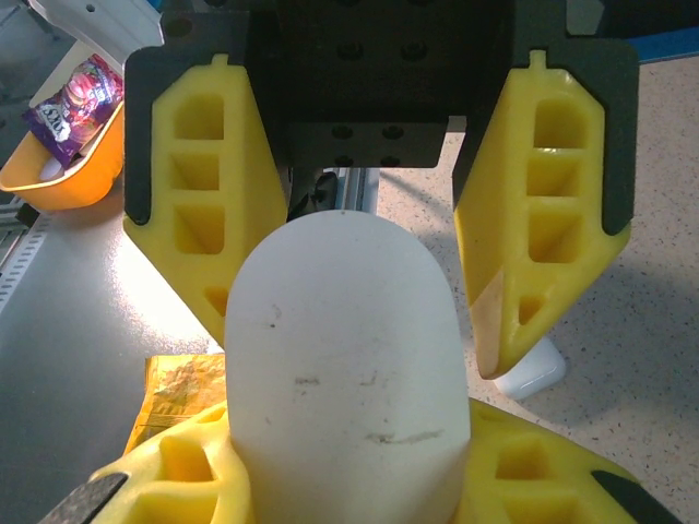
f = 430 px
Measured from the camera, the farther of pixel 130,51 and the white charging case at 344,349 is pixel 130,51.
